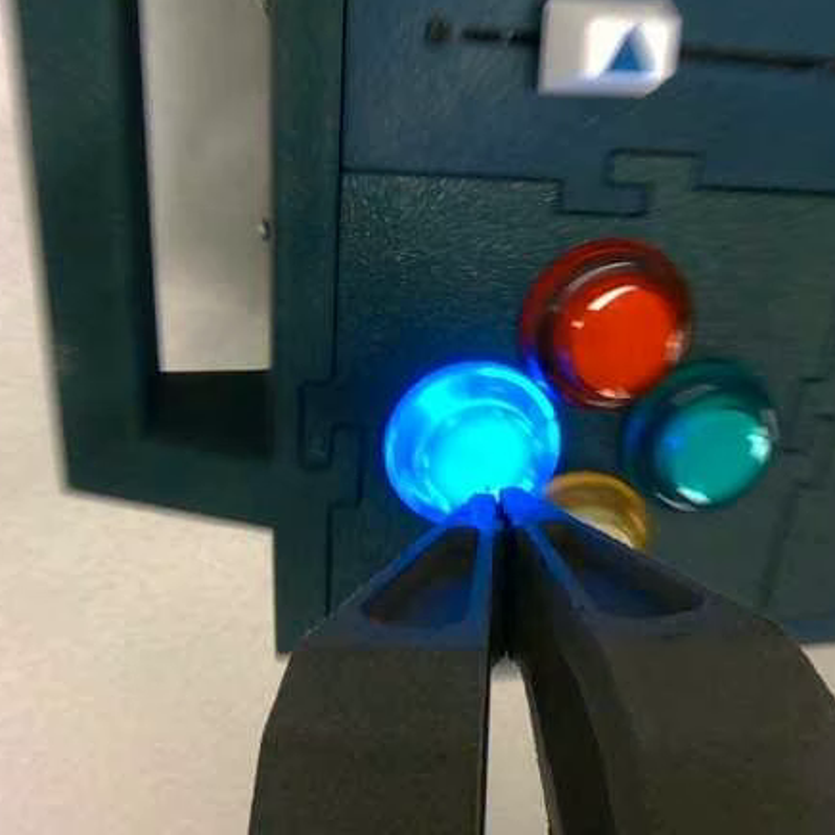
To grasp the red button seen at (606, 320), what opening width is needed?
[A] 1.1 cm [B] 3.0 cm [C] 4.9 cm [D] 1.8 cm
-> B
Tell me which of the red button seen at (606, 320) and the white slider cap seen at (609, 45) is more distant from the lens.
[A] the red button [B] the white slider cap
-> A
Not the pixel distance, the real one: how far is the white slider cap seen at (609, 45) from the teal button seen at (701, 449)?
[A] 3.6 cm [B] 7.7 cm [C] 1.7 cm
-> B
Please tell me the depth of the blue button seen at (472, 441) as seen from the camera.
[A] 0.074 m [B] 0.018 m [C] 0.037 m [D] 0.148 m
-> D
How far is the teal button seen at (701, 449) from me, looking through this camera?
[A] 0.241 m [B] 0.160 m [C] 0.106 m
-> B
